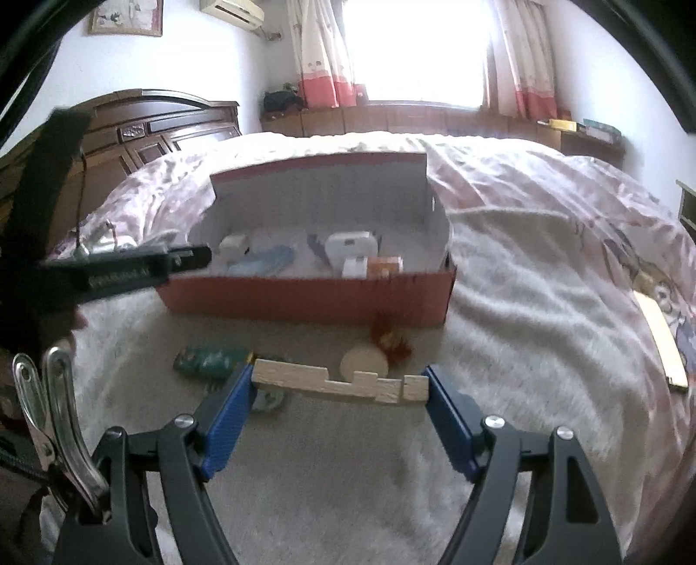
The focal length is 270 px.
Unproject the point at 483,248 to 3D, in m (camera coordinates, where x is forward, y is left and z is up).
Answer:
(0.256, -0.160, 0.053)

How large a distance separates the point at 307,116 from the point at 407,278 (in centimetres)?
246.4

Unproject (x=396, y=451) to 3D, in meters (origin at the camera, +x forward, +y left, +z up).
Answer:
(0.134, -0.035, -0.090)

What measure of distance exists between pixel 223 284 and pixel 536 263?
1.047ft

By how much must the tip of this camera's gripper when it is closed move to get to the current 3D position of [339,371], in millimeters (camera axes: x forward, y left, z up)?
(50, -1, -15)

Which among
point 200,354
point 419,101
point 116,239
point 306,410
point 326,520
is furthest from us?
point 419,101

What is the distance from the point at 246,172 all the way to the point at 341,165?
12.0 cm

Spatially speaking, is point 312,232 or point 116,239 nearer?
point 312,232

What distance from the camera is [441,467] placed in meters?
0.121

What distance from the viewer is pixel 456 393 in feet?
0.290

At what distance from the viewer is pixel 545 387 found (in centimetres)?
13.6

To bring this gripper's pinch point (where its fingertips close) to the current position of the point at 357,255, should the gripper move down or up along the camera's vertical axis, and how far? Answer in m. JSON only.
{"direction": "up", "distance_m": 0.069}

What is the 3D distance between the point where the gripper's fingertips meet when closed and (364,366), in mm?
43

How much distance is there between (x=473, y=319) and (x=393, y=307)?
0.230ft

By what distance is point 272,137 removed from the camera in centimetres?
119.4

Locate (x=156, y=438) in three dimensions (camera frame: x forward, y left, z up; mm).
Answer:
(61, 57, -44)

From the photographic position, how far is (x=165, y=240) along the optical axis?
368 millimetres

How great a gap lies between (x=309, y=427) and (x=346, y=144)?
1.948 ft

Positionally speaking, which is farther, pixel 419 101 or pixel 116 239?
pixel 419 101

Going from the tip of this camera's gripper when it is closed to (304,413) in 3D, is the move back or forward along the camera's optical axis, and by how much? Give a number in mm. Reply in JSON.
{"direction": "forward", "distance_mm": 31}

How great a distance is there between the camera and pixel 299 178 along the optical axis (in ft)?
0.967

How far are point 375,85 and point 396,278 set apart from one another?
9.649 ft

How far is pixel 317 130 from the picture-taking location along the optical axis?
2.062 metres

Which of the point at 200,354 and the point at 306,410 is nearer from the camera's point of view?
the point at 306,410

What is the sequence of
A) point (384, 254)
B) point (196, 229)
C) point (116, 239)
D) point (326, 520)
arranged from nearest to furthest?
point (326, 520), point (384, 254), point (196, 229), point (116, 239)

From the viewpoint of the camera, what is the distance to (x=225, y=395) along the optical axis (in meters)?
0.087

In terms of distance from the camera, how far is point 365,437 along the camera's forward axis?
144mm
